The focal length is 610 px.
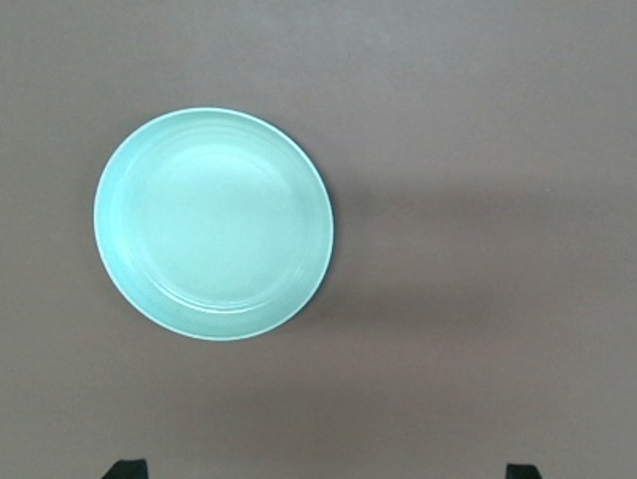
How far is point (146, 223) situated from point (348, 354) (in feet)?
0.703

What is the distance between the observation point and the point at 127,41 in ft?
1.688

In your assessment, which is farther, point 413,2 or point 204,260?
point 204,260

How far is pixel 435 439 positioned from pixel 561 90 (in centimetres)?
33.9

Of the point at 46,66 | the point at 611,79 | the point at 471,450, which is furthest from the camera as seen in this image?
the point at 471,450

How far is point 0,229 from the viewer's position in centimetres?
55.8

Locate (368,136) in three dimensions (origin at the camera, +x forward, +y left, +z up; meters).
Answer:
(0.516, -0.043, 0.087)

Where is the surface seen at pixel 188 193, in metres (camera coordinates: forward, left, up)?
(0.533, 0.110, 0.039)

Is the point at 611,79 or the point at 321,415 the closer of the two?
the point at 611,79

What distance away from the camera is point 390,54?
500 millimetres

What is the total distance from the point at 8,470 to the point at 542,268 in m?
0.549

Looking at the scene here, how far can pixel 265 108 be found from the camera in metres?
0.517

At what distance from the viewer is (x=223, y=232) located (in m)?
0.539

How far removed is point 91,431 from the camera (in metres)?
0.596

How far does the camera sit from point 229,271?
54.5cm

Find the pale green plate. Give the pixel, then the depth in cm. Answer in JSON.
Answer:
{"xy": [215, 224], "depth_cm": 53.8}

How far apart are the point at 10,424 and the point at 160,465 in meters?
0.148

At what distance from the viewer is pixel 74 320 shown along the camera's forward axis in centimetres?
57.2
